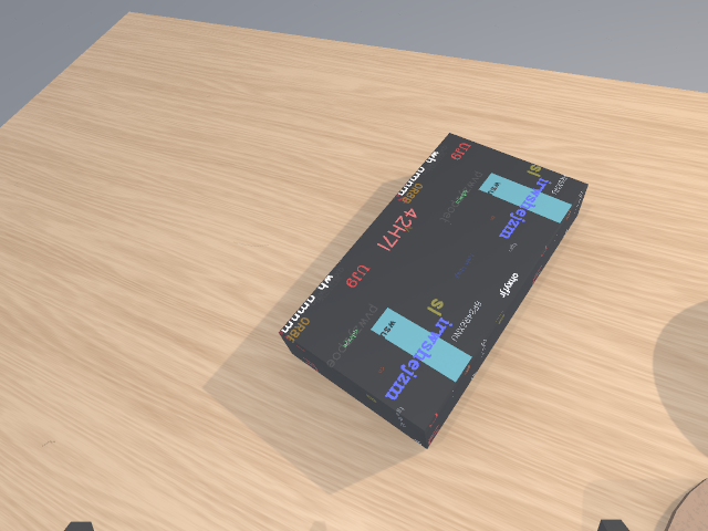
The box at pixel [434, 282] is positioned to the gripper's right.
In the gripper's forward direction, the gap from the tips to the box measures 12.5 centimeters.
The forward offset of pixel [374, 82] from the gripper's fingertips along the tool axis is 29.5 centimeters.
